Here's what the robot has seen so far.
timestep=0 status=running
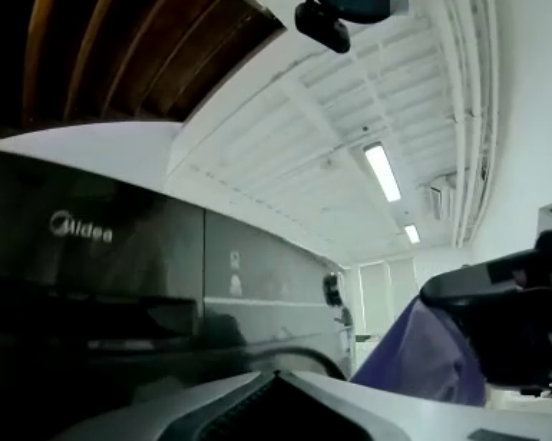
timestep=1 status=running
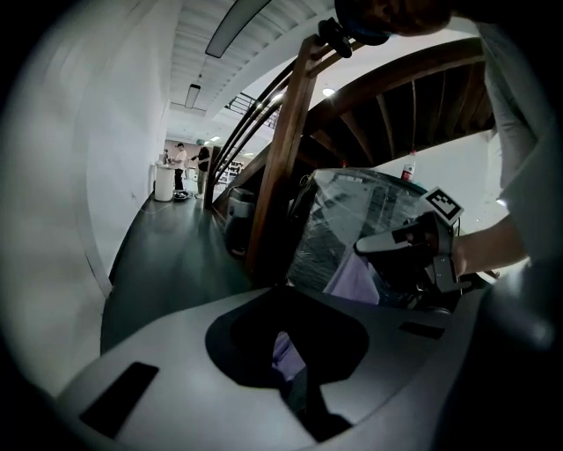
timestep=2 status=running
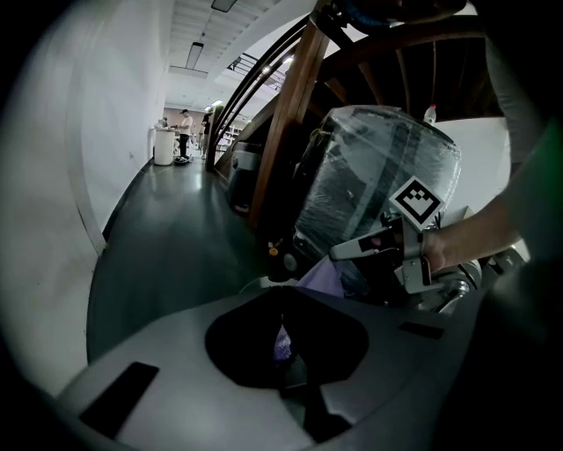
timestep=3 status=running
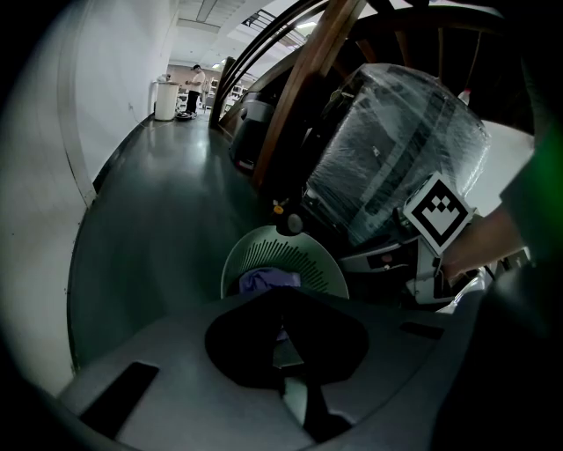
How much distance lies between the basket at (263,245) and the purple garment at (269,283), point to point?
around 5.8 in
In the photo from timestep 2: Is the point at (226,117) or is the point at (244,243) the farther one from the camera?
the point at (226,117)
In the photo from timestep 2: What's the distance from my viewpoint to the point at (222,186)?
around 73.6 in
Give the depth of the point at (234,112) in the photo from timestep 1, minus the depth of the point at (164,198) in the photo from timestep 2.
88.0 in
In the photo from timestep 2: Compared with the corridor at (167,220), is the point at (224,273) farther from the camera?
no
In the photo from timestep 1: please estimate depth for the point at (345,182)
around 22.6 in
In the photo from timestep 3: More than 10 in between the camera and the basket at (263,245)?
yes
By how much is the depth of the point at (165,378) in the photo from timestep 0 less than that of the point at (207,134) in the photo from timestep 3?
59.2 in
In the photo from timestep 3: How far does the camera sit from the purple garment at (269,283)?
around 18.2 in
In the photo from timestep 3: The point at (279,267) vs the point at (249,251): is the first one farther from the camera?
yes
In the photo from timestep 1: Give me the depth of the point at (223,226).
around 78.5 in
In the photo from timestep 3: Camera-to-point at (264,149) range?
around 35.1 in
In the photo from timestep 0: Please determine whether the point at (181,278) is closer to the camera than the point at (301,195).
yes
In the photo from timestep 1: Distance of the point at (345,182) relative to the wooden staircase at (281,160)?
around 19.5 in
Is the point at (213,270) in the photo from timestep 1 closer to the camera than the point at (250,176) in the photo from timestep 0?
yes
